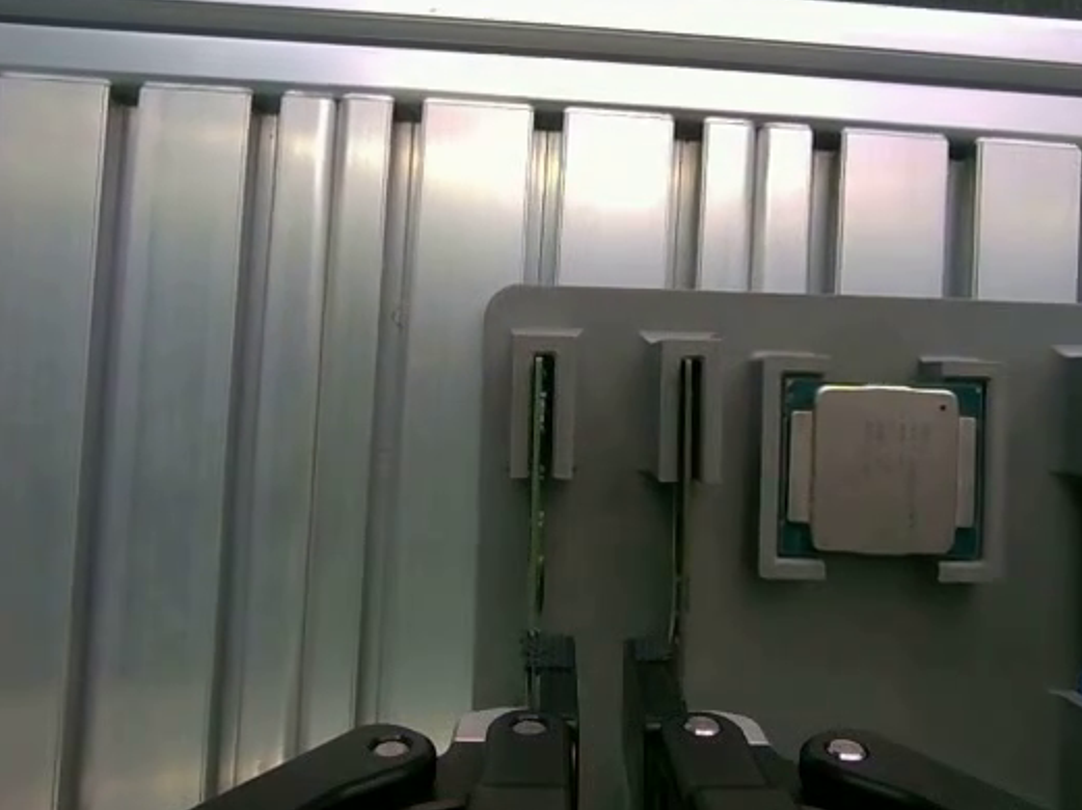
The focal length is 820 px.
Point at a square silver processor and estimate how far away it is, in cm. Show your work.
Pixel: (885, 439)
Edges: (884, 387), (884, 555)
Size in pixels = 555 - 387 = 168 px
Physical size ≈ 4.3 cm
Depth = focal length · physical size / size in pixels = 820 · 4.3 / 168 = 21.0 cm
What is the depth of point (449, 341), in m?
0.227
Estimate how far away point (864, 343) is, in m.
0.224
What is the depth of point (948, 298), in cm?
23.7
